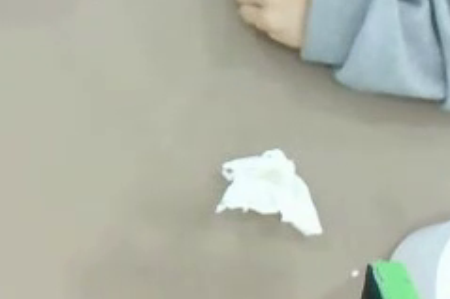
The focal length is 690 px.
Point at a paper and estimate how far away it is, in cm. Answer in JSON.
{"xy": [266, 185], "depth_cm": 57.7}
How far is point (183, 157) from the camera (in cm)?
59.6
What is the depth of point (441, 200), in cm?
59.9
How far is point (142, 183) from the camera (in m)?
0.590
